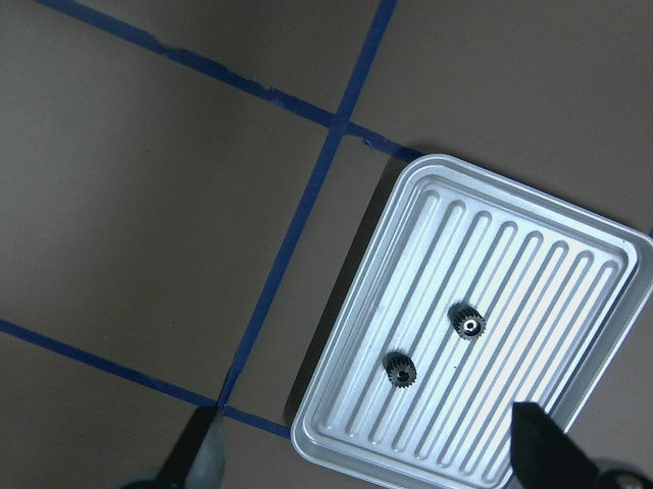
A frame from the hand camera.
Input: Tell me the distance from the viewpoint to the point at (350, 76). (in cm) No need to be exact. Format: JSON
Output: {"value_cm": 31}
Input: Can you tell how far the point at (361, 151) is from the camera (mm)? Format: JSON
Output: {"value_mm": 323}
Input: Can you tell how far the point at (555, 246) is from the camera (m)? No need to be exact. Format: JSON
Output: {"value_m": 0.33}
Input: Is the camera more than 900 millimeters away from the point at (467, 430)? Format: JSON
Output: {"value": false}
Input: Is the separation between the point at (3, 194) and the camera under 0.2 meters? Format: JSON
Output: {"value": false}
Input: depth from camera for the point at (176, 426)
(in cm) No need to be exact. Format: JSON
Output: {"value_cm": 38}
